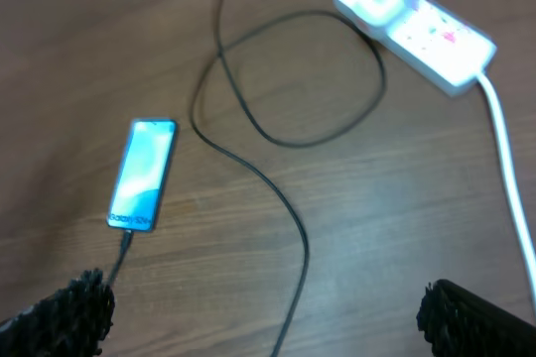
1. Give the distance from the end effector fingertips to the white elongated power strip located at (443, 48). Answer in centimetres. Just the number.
35.8
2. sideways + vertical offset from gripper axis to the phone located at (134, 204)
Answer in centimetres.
18.9 to the left and 14.1 down
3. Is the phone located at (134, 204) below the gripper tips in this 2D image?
No
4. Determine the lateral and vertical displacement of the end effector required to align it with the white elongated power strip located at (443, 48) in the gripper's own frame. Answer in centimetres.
18.2 to the right and 5.5 up
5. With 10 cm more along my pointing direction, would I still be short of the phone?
Yes
